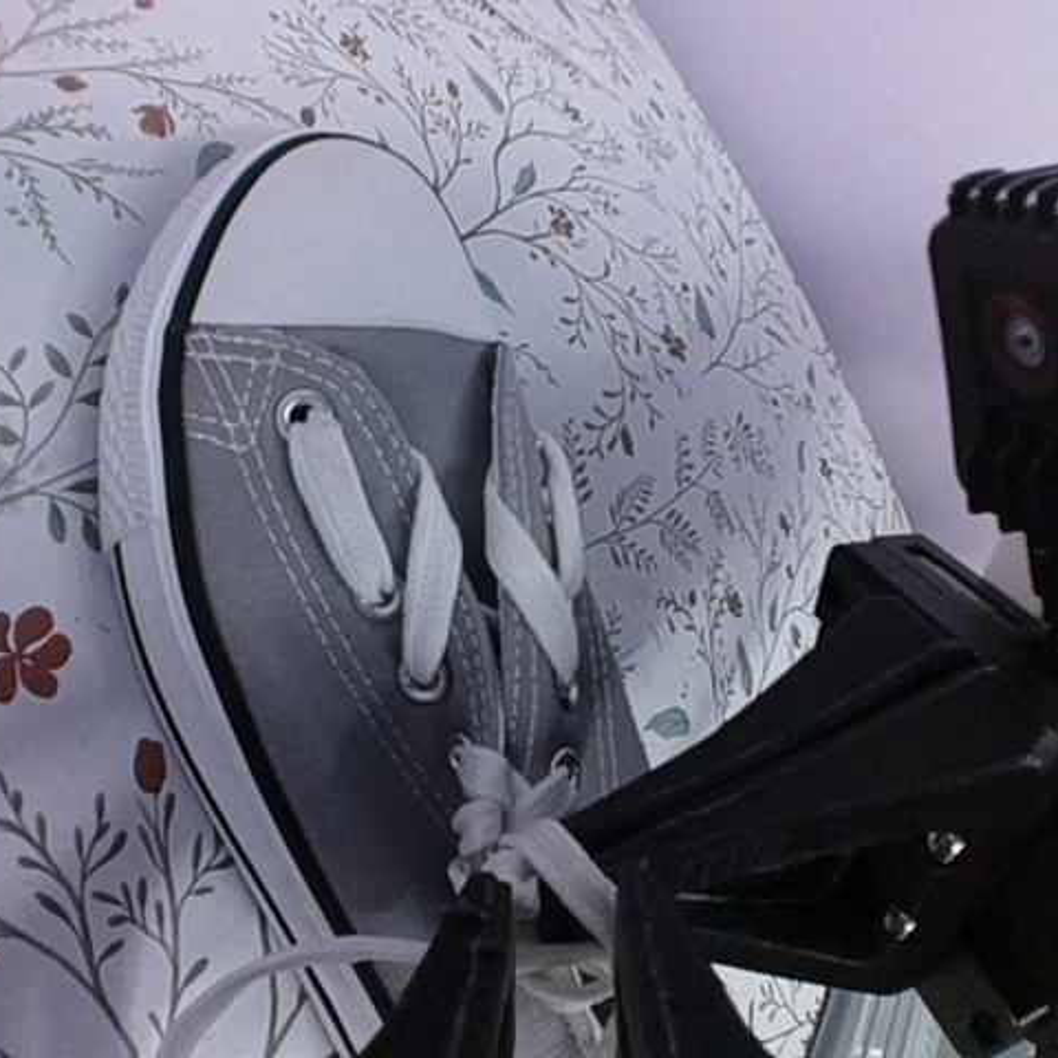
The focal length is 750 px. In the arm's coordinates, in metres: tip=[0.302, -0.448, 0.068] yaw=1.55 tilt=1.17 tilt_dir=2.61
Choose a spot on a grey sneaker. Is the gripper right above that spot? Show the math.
Grey sneaker: pixel (340, 519)
Going straight down, the gripper lands at: (417, 894)
Gap right in the picture ≈ -0.026 m
Gap up in the picture ≈ 0.056 m
Picture right, in the arm's axes = (cos(yaw), sin(yaw)) = (cos(1.55), sin(1.55)) = (0.021, 1.000)
Picture up, in the arm's axes = (-sin(yaw), cos(yaw)) = (-1.000, 0.021)
Move = gap right × picture right + gap up × picture up = -0.026 × (0.021, 1.000) + 0.056 × (-1.000, 0.021) = (-0.057, -0.025) m
Target = tip + move = (0.302, -0.448) + (-0.057, -0.025) = (0.245, -0.473) m
Distance to move = √((-0.057)² + (-0.025)²) = 0.062 m
Lined up (within 0.02 m)? 0.062 ≥ 0.02, so no
